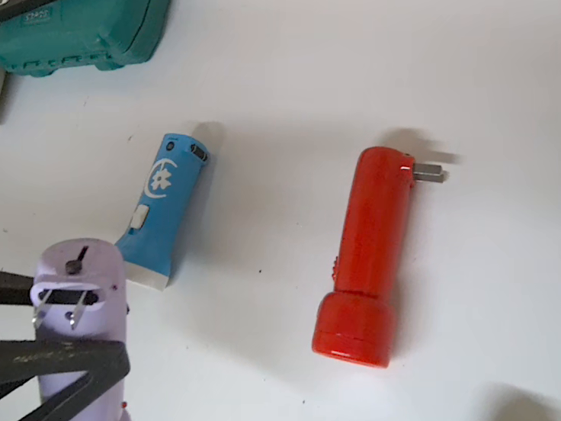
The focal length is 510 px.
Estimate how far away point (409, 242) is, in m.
0.318
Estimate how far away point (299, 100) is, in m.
0.398
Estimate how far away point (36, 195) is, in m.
0.532
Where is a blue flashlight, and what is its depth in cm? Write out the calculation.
Location: (163, 206)
Endpoints: (137, 281), (184, 135)
Span in pixels = sqrt((184 - 137)**2 + (281 - 135)**2) = 153 px
Physical span ~ 11.2 cm
Distance = focal length * physical span / span in pixels = 510 * 11.2 / 153 = 37.3 cm
